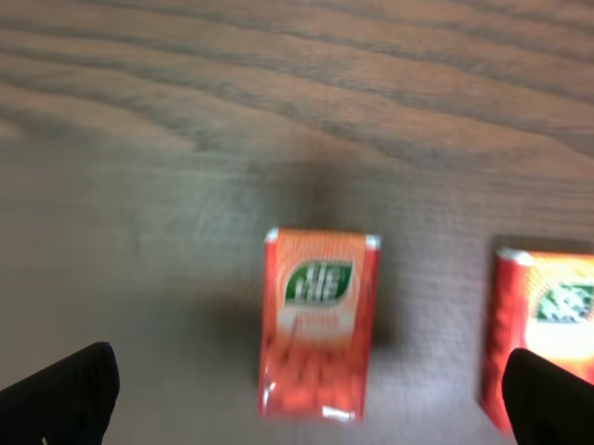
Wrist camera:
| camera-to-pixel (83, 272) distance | 6 inches |
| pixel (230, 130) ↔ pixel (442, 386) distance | 5 inches |
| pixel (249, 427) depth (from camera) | 6 inches |
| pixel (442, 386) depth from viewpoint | 6 inches |
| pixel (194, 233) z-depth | 6 inches |
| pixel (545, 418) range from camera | 3 inches |
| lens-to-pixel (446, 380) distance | 6 inches |
